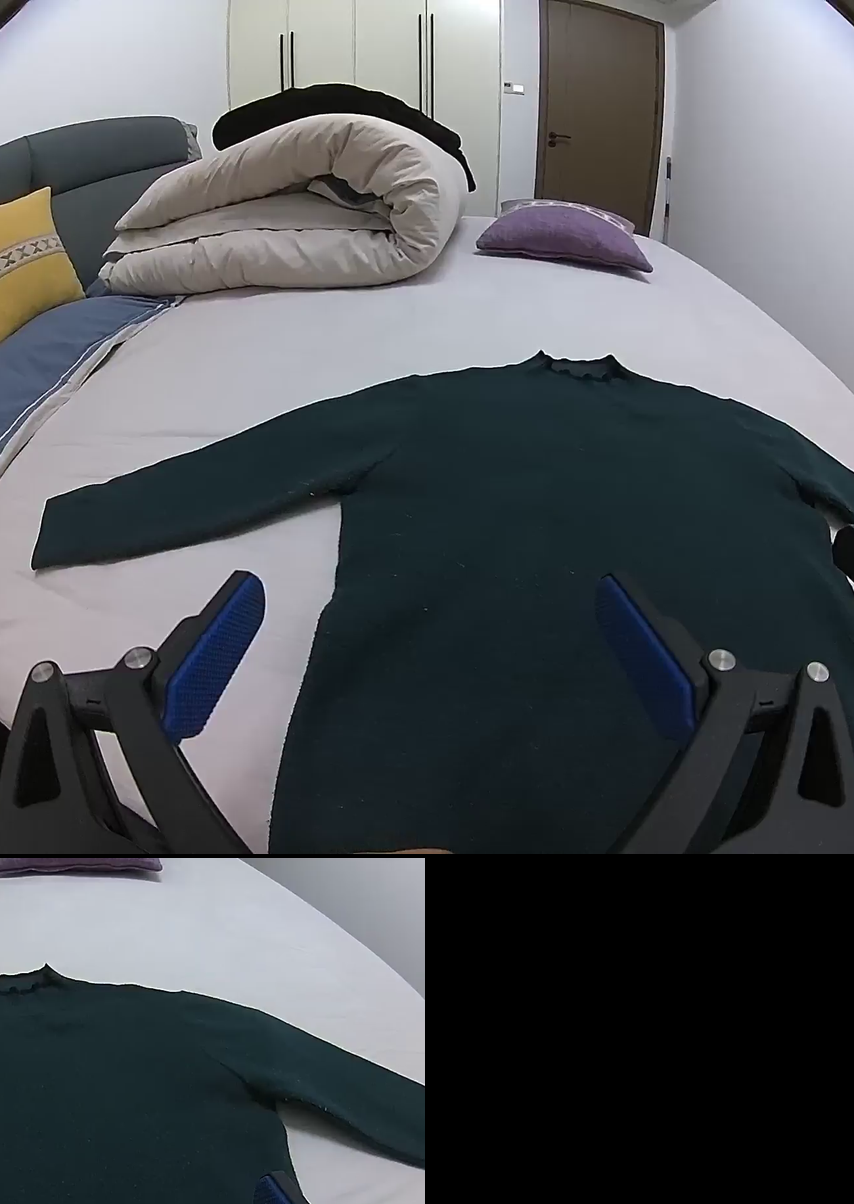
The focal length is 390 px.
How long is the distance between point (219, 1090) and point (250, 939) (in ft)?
1.292

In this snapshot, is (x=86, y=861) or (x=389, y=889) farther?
(x=389, y=889)

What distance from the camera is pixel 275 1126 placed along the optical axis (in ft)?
1.091

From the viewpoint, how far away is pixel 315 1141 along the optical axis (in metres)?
0.342

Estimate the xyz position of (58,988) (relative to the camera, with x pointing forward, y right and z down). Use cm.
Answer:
(45.2, -18.7, -5.4)

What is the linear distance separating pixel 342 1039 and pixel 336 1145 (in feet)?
0.553

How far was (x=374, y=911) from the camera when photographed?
157.4 cm

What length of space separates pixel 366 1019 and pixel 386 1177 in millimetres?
253

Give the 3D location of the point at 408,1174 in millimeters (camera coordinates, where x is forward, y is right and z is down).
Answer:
(325, 200, 126)

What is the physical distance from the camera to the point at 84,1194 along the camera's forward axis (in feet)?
0.810

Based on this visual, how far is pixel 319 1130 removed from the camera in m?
0.351

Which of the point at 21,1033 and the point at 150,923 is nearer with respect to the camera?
the point at 21,1033

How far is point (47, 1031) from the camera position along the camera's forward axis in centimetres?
38.7

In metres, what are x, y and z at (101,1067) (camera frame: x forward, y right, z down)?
(0.355, -0.104, 0.034)

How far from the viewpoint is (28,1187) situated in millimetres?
239

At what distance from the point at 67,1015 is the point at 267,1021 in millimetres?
228

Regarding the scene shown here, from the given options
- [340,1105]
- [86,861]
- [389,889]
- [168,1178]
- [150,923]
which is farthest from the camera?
[389,889]

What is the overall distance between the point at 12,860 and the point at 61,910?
0.325 m

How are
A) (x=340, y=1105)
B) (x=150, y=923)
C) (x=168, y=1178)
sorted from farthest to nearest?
(x=150, y=923), (x=340, y=1105), (x=168, y=1178)

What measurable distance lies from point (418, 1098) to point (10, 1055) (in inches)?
17.76

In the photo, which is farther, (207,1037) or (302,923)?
(302,923)

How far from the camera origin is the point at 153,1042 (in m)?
0.395

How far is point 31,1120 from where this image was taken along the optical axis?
28.8 centimetres
